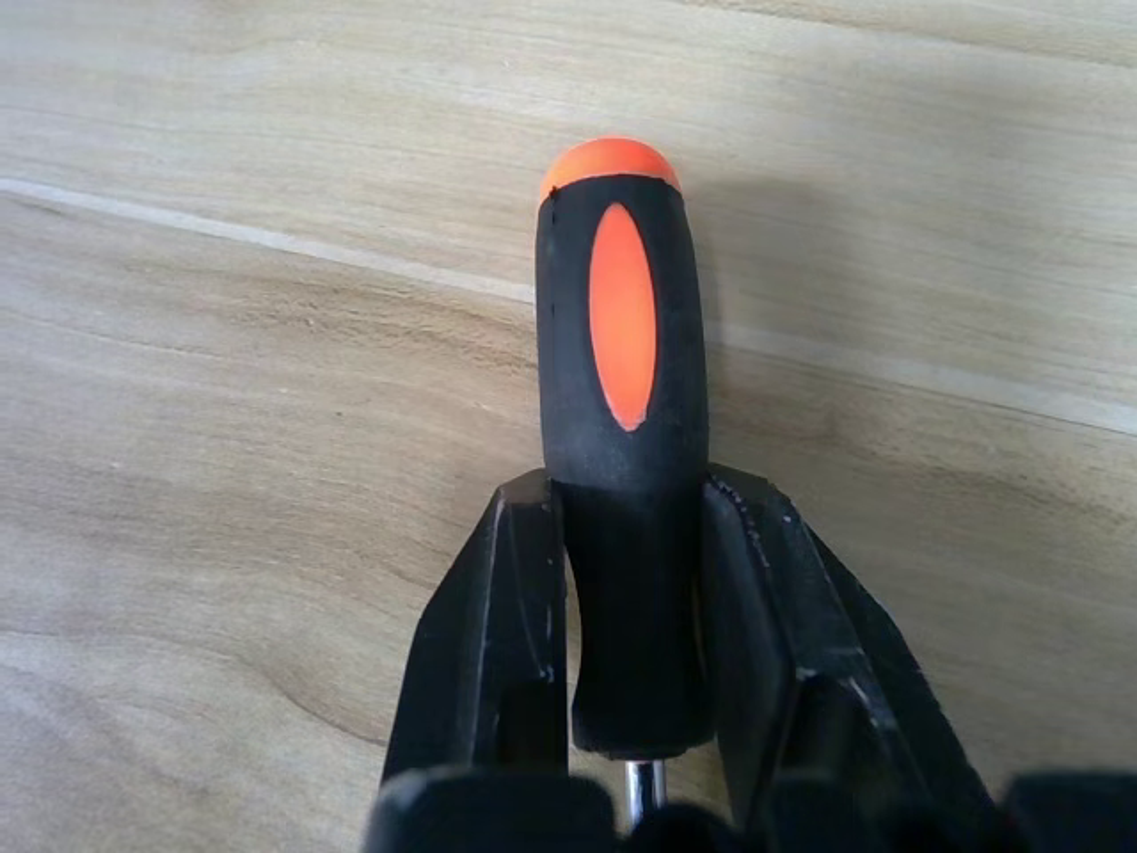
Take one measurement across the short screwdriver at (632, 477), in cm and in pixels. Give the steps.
True size ≈ 1.9 cm
Edge pixels: (556, 482), (702, 474)
Size in pixels = √((702 − 556)² + (482 − 474)²) = 146 px
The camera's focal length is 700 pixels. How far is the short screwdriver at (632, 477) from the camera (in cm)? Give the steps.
Depth = focal length × true size ÷ size in pixels = 700 × 1.9 ÷ 146 = 9.1 cm
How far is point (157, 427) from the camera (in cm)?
12.8
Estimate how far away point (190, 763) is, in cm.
10.7
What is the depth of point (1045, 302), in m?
0.118
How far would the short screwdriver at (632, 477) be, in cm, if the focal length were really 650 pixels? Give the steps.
Depth = focal length × true size ÷ size in pixels = 650 × 1.9 ÷ 146 = 8.5 cm
